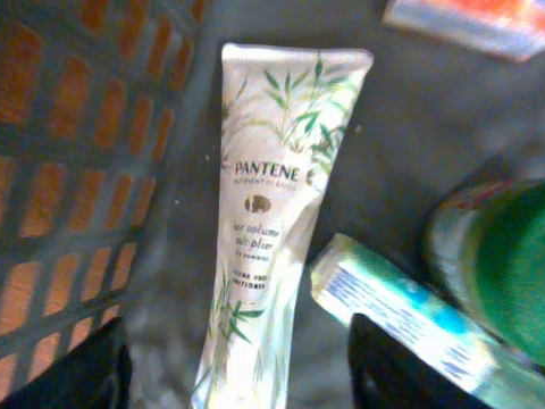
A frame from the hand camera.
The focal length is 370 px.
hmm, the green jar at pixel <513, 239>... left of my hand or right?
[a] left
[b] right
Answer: b
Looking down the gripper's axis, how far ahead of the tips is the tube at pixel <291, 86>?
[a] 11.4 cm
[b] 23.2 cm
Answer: a
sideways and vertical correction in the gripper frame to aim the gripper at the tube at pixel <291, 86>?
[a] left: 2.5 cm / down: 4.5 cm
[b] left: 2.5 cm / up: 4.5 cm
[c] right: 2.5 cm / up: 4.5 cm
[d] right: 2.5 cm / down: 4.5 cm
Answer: c
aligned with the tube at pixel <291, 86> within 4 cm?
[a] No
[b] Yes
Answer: a
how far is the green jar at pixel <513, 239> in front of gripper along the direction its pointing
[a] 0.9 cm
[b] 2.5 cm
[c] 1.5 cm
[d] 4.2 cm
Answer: b
